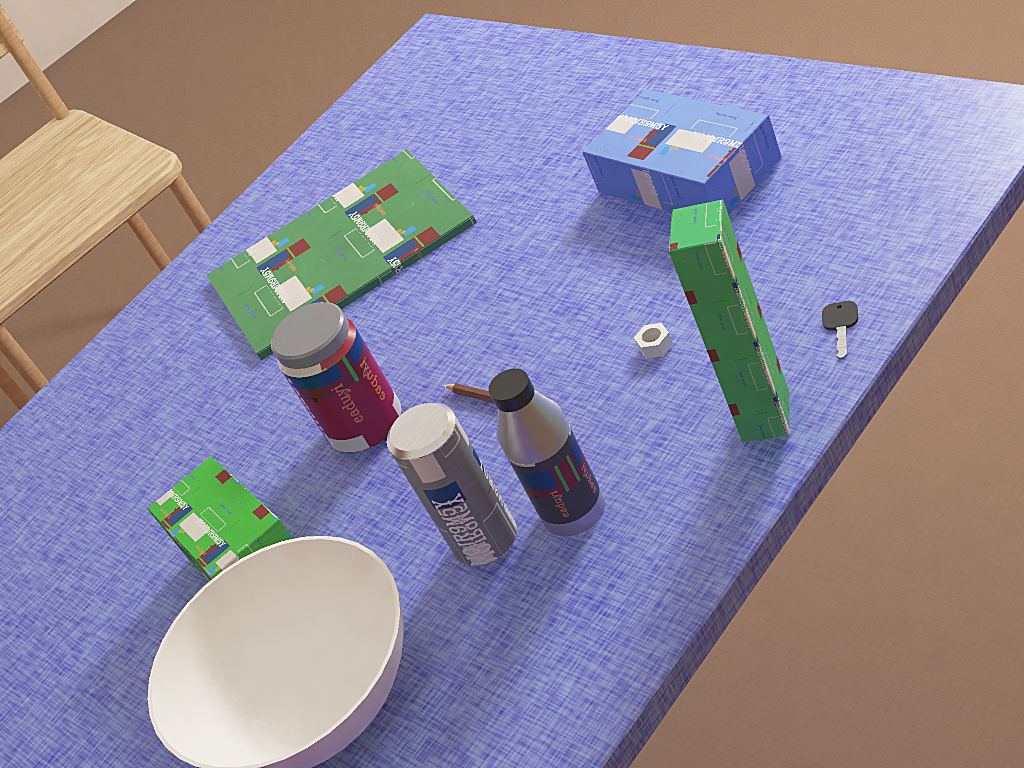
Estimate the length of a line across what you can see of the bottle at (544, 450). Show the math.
Actual size: about 5.0 cm
Edges: (512, 467), (574, 436)
Size in the image = sqrt((574 - 512)^2 + (467 - 436)^2) = 69 px
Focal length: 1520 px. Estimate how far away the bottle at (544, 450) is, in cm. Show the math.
Depth = focal length * actual size / size in the image = 1520 * 5.0 / 69 = 110.1 cm
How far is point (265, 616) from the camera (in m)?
1.157
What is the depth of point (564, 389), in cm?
125.5
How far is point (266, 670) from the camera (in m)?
1.147
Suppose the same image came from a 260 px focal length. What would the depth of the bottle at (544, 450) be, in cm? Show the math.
Depth = focal length * actual size / size in the image = 260 * 5.0 / 69 = 18.8 cm
